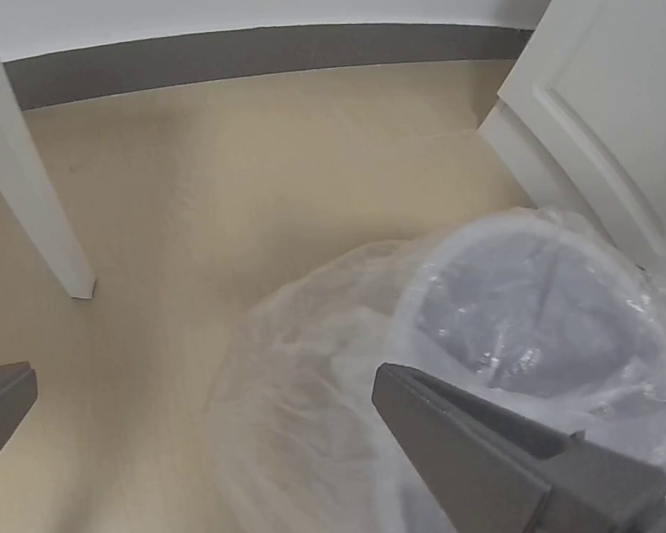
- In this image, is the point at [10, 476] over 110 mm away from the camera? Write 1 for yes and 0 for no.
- 1
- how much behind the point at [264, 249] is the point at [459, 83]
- around 310 mm
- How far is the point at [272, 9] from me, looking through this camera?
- around 485 mm
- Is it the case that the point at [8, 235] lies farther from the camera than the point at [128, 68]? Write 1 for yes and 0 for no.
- 0
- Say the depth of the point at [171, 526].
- around 289 mm
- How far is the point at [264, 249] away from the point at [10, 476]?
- around 360 mm
